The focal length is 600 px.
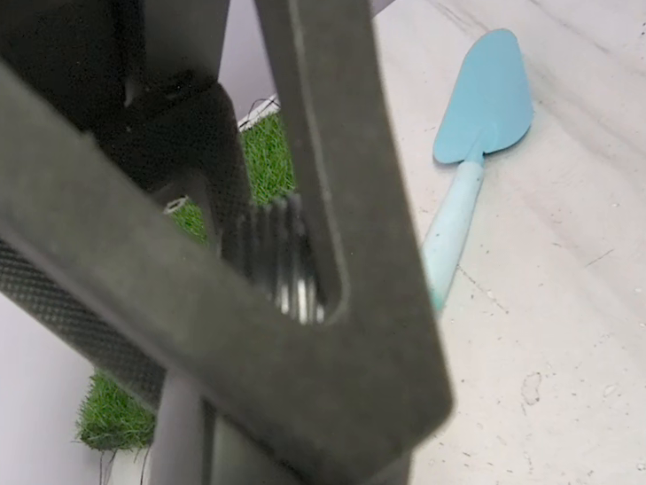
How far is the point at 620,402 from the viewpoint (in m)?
0.289

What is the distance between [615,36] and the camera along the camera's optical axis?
1.353 ft

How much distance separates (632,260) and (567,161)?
0.265 ft

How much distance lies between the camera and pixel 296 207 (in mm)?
65

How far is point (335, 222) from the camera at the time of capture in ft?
0.195

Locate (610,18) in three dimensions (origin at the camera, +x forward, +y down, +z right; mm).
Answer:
(424, -130, 179)

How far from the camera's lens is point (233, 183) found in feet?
0.449

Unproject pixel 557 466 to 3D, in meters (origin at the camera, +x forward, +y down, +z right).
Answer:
(0.291, 0.101, 0.109)

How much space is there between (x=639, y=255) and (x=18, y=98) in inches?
12.96

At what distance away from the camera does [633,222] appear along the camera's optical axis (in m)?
0.335

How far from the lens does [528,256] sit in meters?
0.367

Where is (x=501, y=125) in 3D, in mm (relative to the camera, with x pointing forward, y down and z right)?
(424, -70, 114)

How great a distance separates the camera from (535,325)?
1.115 ft

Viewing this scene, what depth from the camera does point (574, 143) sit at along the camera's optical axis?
38.8 centimetres
